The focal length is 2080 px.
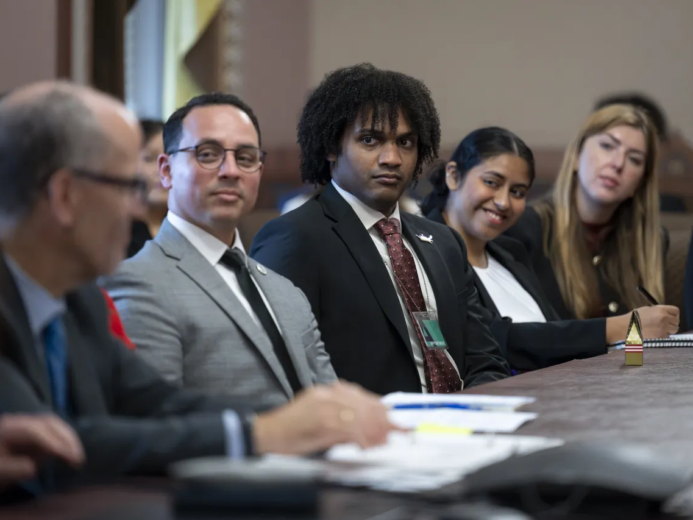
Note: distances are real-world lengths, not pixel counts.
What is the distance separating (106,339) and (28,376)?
417 mm

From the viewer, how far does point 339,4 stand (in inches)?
536

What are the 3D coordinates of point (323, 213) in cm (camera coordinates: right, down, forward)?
(-6, -12, 520)

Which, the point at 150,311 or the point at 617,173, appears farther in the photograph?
the point at 617,173

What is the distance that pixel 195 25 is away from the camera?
11.1 meters

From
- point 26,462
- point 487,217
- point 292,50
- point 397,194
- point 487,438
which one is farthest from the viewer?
point 292,50

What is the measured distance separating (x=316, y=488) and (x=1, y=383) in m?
0.51

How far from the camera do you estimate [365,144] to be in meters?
5.37

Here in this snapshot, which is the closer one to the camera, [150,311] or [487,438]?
[487,438]

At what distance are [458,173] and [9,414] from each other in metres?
4.62

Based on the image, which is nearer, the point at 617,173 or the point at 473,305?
the point at 473,305

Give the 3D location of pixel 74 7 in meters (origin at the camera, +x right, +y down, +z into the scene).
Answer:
(-1.13, -1.05, 8.65)

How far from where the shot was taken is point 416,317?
16.6 ft

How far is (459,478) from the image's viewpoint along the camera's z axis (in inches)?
84.2

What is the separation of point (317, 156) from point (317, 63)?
7.79 metres

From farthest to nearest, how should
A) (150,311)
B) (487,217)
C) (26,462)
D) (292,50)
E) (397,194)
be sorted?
1. (292,50)
2. (487,217)
3. (397,194)
4. (150,311)
5. (26,462)

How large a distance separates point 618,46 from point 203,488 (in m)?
11.4

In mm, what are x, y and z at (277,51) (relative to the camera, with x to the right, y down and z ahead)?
(-428, -1296, 12938)

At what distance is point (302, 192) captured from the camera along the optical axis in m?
12.2

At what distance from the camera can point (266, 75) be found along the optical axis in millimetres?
12579

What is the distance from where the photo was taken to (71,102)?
2625 mm

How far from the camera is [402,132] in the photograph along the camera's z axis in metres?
5.40

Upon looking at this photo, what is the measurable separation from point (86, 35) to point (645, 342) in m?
3.86
